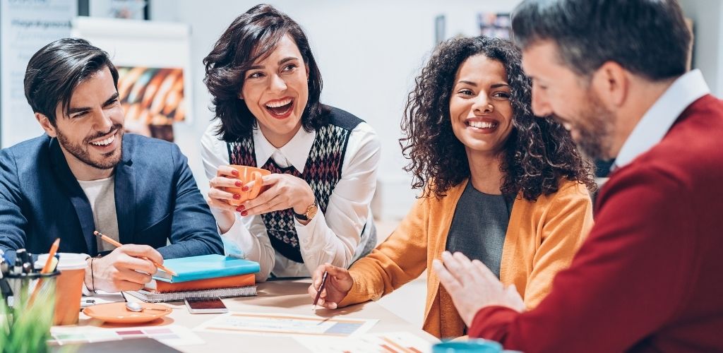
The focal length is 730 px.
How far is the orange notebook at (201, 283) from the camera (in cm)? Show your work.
Edge pixels: (144, 287), (256, 280)
Physical size across the view ~ 28.8 cm
Apparent size = sqrt((256 - 144)**2 + (287 - 280)**2) = 112 px
Depth = focal length * physical size / apparent size = 730 * 28.8 / 112 = 187.7 cm
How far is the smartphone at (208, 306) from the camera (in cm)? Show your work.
Edge pixels: (186, 306), (225, 305)
Physical size across the view ~ 9.6 cm
Apparent size = sqrt((225 - 186)**2 + (306 - 305)**2) = 39 px
Depth = focal length * physical size / apparent size = 730 * 9.6 / 39 = 179.7 cm
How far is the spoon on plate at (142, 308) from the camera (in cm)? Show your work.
Edge pixels: (125, 306), (169, 310)
Physical size across the view ~ 10.1 cm
Apparent size = sqrt((169 - 125)**2 + (310 - 306)**2) = 44 px
Depth = focal length * physical size / apparent size = 730 * 10.1 / 44 = 167.6 cm
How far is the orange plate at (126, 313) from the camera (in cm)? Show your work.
Edge pixels: (83, 312), (171, 312)
Physical size across the view ~ 19.7 cm
Apparent size = 171 - 83 = 88 px
Depth = focal length * physical size / apparent size = 730 * 19.7 / 88 = 163.4 cm
